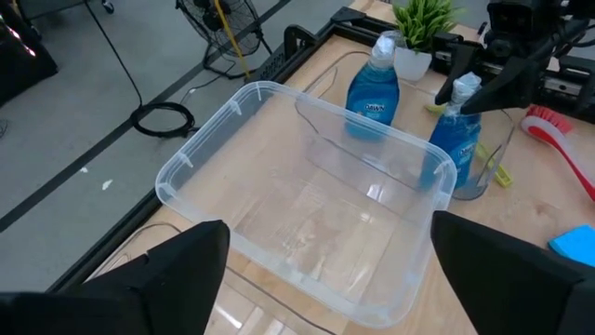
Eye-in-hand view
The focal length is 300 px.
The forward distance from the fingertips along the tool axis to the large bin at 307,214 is 28.3 centimeters.
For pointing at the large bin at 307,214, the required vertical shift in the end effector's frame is down.
